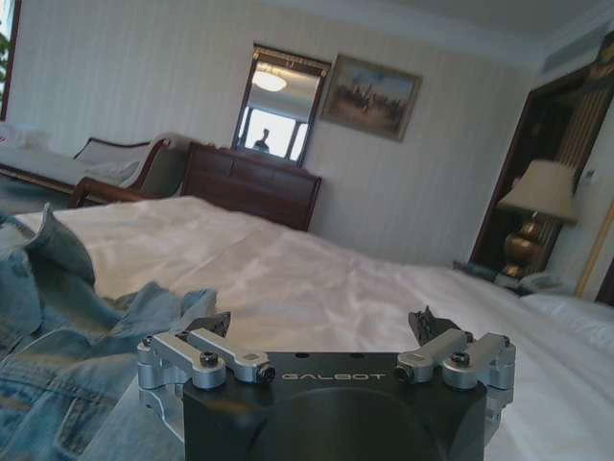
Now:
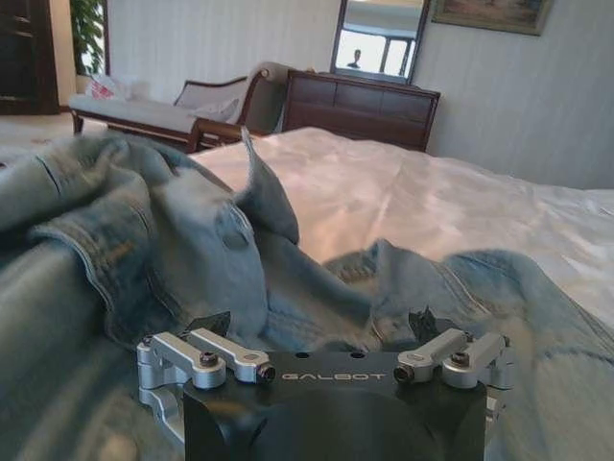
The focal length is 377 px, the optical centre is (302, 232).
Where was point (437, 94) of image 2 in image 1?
[319, 178]
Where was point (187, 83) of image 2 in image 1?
[91, 139]
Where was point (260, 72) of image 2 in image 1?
[162, 141]
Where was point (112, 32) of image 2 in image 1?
[15, 80]
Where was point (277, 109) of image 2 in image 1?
[178, 174]
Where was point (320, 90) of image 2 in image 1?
[218, 163]
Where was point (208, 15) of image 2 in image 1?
[120, 82]
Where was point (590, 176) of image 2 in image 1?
[441, 257]
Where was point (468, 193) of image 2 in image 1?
[292, 262]
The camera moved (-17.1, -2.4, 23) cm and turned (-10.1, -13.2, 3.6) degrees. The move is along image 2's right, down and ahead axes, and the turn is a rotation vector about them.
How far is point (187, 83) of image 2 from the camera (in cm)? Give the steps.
Match in image 1: (91, 139)
Lens distortion: small
With the camera's turn undone = (91, 139) rotated by (10.1, 13.2, -3.6) degrees = (179, 88)
Shift in x = 179 - 187 = -8 px, too small to triangulate
Estimated depth: about 364.1 cm
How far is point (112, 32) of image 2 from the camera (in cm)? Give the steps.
Match in image 1: (15, 80)
Lens distortion: small
With the camera's turn undone = (15, 80) rotated by (10.1, 13.2, -3.6) degrees = (107, 40)
Shift in y = 40 - 32 = 8 px, too small to triangulate
Estimated depth: about 376.9 cm
